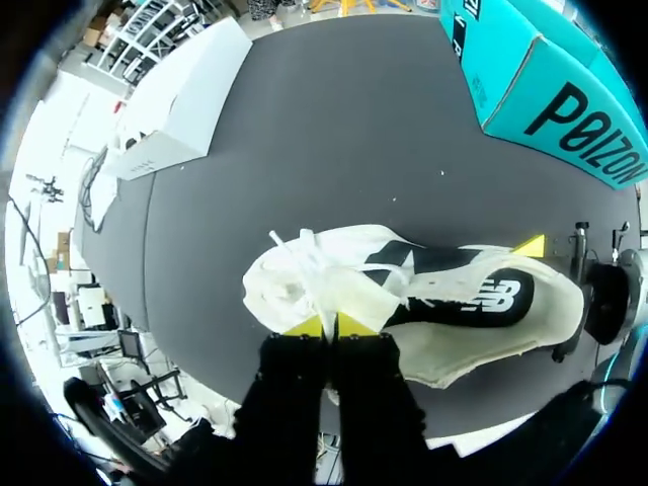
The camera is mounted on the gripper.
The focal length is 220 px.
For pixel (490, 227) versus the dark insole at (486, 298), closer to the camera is the dark insole at (486, 298).
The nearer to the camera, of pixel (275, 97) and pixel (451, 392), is pixel (451, 392).
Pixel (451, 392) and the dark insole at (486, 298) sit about 134 millimetres from each other.
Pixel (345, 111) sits 225 millimetres from the camera.
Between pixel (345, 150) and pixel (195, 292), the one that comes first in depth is pixel (345, 150).
